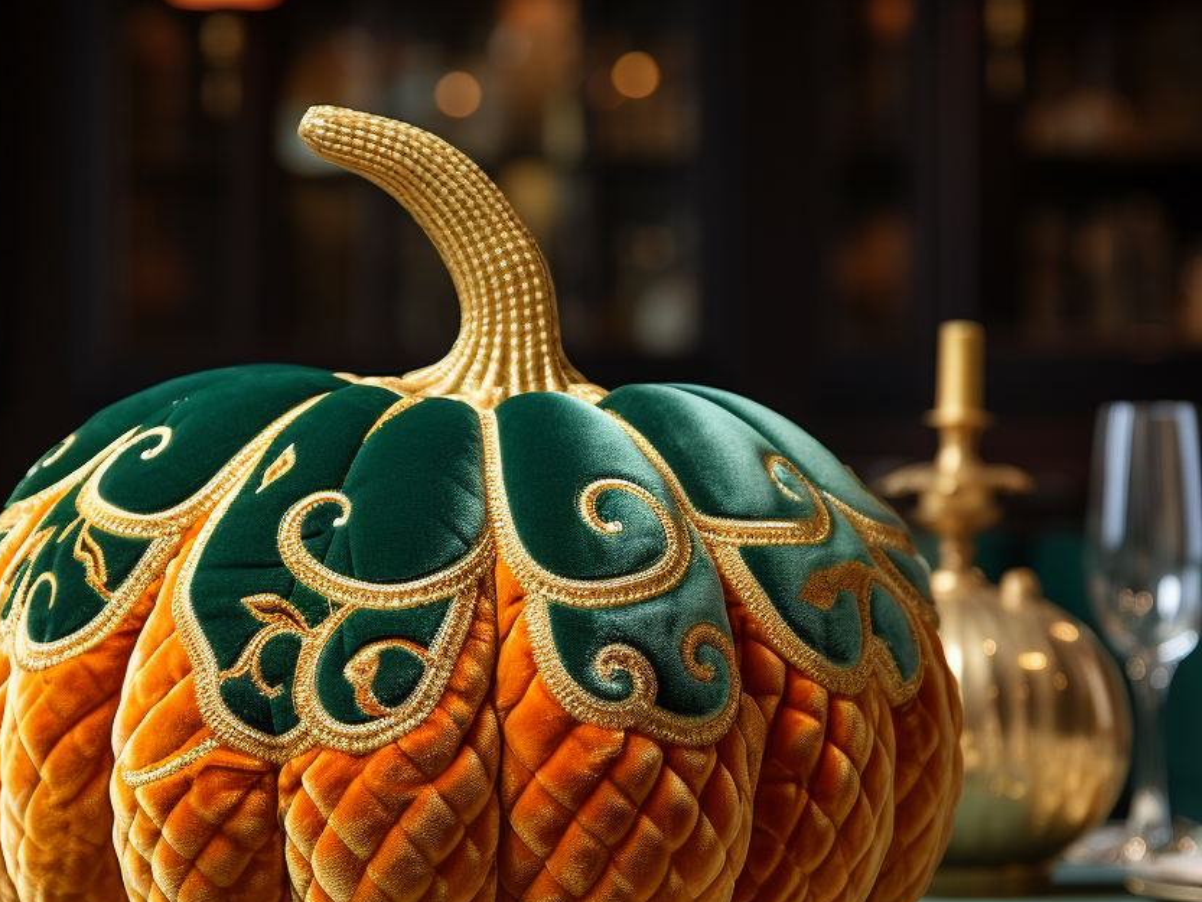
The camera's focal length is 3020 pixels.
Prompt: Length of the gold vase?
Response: 0.9 ft.

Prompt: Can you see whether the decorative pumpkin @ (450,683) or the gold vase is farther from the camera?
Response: The gold vase.

